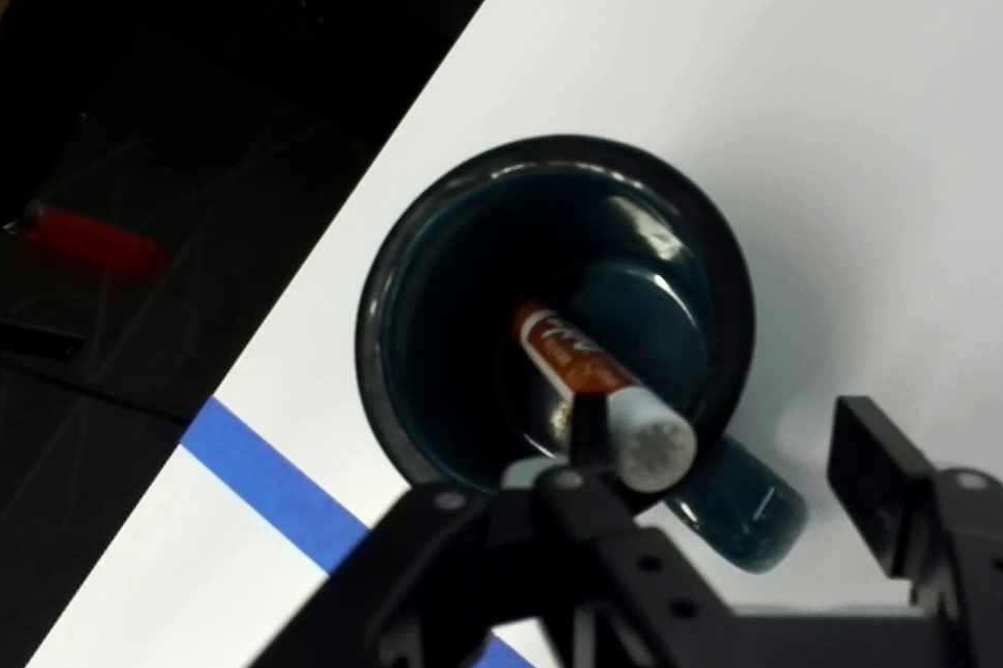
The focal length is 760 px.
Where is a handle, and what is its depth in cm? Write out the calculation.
Position in the image: (747, 511)
Endpoints: (709, 545), (776, 472)
Size in pixels = sqrt((776 - 709)**2 + (545 - 472)**2) = 99 px
True size ~ 2.5 cm
Distance = focal length * true size / size in pixels = 760 * 2.5 / 99 = 19.2 cm
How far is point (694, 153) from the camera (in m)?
0.29
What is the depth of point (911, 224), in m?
0.27
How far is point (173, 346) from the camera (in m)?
1.28
